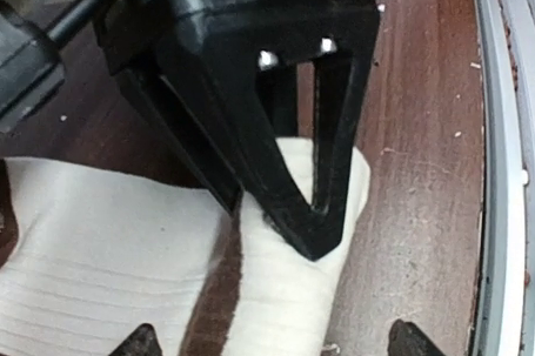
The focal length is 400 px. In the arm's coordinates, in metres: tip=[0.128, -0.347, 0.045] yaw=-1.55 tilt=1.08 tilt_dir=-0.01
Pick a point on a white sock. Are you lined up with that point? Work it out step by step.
White sock: at (85, 260)
Where the gripper would land if lowered vertically: (274, 345)
Offset right in the image ≈ -0.068 m
Offset up in the image ≈ 0.028 m
Image right, in the arm's axes = (cos(yaw), sin(yaw)) = (cos(-1.55), sin(-1.55)) = (0.021, -1.000)
Image up, in the arm's axes = (-sin(yaw), cos(yaw)) = (1.000, 0.021)
Move = offset right × image right + offset up × image up = -0.068 × (0.021, -1.000) + 0.028 × (1.000, 0.021) = (0.027, 0.069) m
Goal = tip + move = (0.128, -0.347) + (0.027, 0.069) = (0.155, -0.278) m
Distance to move = √(0.027² + 0.069²) = 0.074 m
Lined up (within 0.02 m)? 0.074 ≥ 0.02, so no
